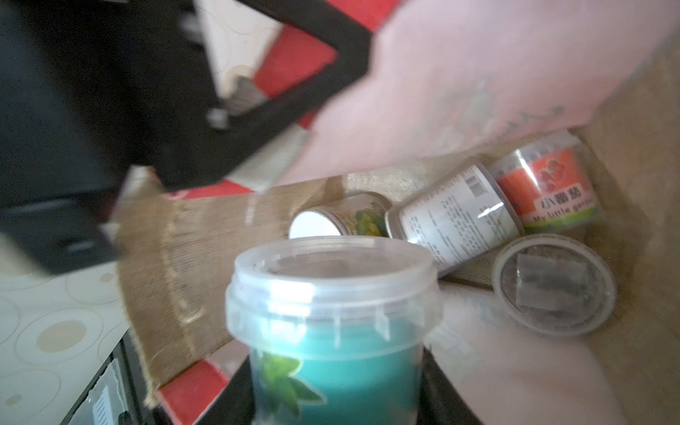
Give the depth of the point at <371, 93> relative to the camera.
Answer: 10.7cm.
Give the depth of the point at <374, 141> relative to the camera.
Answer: 12.5cm.
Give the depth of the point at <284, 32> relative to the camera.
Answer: 8.4cm.
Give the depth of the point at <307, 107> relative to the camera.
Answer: 9.0cm.
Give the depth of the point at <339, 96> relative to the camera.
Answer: 9.7cm.
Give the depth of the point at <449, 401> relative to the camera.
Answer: 6.2cm.
